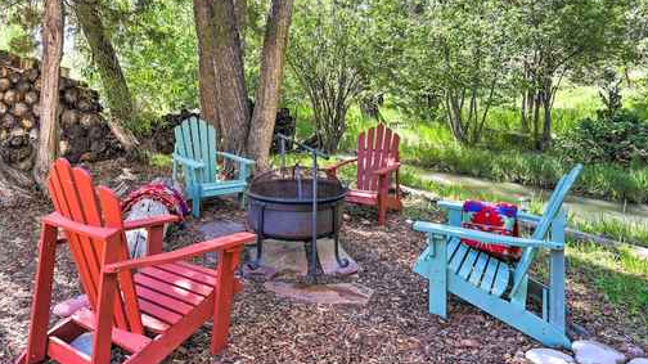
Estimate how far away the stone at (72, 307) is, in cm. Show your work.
Edge pixels: (52, 314), (87, 299)
True span ≈ 16.0 cm
Span in the image = √((87 − 52)² + (314 − 299)²) = 38 px
Focal length ≈ 510 px
Depth = focal length × true span ÷ span in the image = 510 × 16.0 ÷ 38 = 214.7 cm
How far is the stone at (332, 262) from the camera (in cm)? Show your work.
Edge pixels: (319, 265), (359, 265)
True span ≈ 22.4 cm
Span in the image = 359 − 319 = 40 px
Depth = focal length × true span ÷ span in the image = 510 × 22.4 ÷ 40 = 285.6 cm
